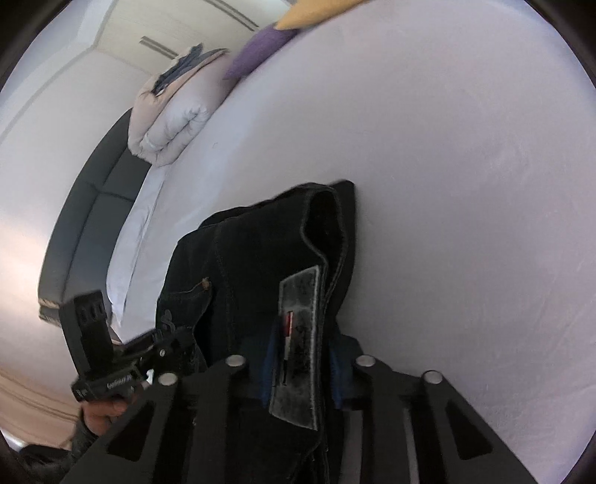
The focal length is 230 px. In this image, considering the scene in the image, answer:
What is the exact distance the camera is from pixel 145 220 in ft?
3.572

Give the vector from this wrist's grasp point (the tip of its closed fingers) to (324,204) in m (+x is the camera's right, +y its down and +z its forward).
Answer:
(0.016, -0.068, 0.015)

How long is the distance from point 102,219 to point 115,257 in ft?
1.387

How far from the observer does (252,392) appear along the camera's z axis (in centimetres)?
6.6

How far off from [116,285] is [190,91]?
1078 millimetres

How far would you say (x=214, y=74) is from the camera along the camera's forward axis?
869 mm

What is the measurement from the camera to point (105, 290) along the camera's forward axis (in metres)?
1.108

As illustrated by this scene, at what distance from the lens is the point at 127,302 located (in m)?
0.816

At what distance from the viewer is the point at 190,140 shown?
1.017 meters

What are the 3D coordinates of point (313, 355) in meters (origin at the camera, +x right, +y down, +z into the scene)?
(0.007, 0.042, 0.090)

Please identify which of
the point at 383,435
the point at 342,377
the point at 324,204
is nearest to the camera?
the point at 383,435

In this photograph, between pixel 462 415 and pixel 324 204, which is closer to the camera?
pixel 462 415

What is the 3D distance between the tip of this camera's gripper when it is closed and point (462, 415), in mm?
100

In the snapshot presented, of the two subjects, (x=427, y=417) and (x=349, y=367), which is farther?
(x=349, y=367)

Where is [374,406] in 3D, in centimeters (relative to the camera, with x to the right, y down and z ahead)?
(2.3, 4.4, 5.4)

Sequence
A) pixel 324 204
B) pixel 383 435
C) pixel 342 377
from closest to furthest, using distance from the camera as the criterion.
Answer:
pixel 383 435 → pixel 342 377 → pixel 324 204

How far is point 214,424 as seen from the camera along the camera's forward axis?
1.83 inches

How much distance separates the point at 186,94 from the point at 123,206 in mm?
993

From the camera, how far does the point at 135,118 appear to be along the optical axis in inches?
33.90

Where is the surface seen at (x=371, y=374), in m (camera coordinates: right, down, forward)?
(0.025, 0.041, 0.069)

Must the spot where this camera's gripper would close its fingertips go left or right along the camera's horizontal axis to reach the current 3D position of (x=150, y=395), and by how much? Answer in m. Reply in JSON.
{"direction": "left", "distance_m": 0.049}

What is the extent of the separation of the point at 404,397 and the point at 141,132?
1.496m

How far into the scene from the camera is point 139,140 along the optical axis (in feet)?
3.352

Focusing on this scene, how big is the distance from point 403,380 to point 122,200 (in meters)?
1.893

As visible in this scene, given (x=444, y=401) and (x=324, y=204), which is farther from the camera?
(x=324, y=204)
